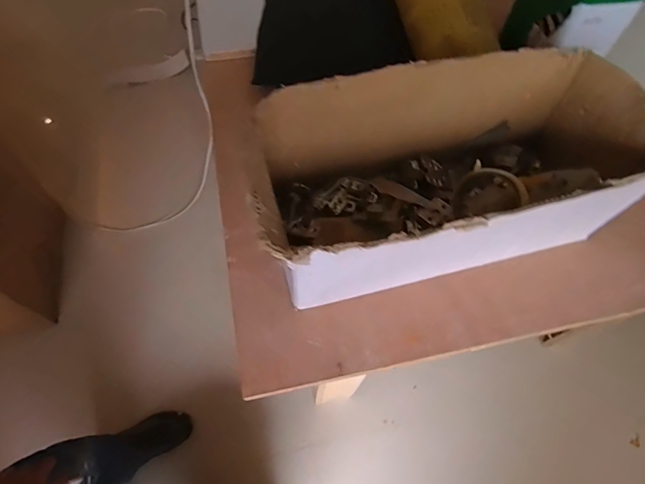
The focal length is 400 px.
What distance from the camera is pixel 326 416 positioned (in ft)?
4.038

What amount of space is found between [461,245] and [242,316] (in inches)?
12.48

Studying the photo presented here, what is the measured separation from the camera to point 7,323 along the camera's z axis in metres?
1.297

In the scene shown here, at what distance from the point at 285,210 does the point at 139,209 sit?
2.002m

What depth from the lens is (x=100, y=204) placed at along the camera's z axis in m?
2.245

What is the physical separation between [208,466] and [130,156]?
1.718 metres

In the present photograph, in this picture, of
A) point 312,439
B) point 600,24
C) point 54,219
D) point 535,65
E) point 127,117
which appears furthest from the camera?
point 127,117

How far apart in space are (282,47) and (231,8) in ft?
0.441

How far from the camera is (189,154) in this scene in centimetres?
223.7

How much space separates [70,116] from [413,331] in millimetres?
2321

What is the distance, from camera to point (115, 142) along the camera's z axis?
7.123 ft

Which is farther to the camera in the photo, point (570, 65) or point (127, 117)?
point (127, 117)

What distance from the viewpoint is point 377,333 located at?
510 millimetres

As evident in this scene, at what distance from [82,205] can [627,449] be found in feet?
8.690

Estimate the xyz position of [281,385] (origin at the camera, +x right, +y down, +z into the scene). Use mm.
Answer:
(-50, 174, 481)

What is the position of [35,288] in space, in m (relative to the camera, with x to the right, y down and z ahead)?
(-0.961, 0.156, 1.318)

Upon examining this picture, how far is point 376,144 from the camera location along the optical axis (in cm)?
57.2

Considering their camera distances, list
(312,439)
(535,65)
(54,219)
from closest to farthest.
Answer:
(535,65) → (312,439) → (54,219)

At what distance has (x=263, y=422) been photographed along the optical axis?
1.233 metres

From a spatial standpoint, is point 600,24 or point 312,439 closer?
point 600,24

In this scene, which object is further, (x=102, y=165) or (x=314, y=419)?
(x=102, y=165)

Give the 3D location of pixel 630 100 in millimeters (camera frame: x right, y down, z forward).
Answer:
(385, -177, 498)

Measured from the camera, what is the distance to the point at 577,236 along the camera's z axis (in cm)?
58.3
